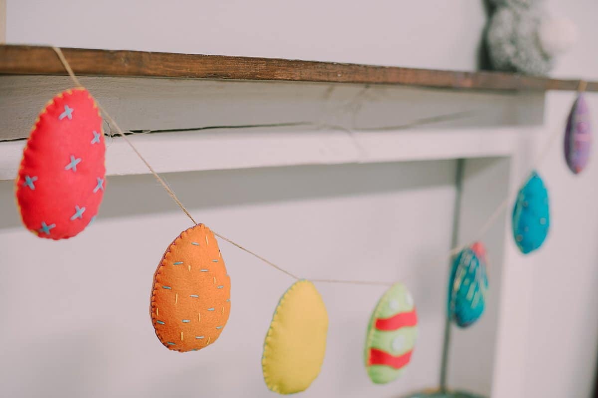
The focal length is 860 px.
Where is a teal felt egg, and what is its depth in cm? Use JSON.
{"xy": [467, 285], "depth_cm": 93.5}
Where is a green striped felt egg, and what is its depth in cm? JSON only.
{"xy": [390, 334], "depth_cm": 85.0}
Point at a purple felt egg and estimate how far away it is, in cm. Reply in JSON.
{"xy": [577, 135], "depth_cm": 96.7}
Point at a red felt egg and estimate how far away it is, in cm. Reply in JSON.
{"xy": [63, 167], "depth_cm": 62.4}
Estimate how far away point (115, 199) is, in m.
0.797
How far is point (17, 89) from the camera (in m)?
0.706
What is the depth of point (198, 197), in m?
0.845
